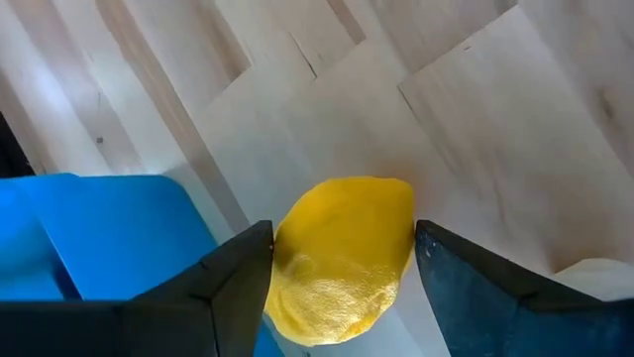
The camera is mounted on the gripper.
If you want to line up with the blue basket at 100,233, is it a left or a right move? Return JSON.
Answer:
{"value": "left"}
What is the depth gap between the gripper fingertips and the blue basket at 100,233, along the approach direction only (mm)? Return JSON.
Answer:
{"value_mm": 6}
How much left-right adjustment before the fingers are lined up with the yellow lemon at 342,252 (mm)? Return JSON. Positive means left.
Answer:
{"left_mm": 3}
